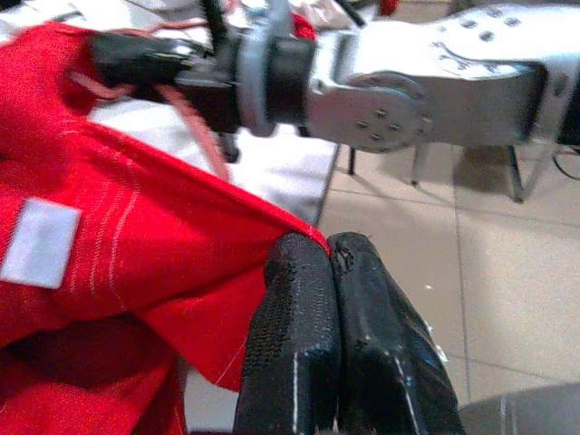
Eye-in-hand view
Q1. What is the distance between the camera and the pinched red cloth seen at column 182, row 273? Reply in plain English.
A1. From where the picture was taken, the pinched red cloth seen at column 182, row 273 is about 12.1 cm away.

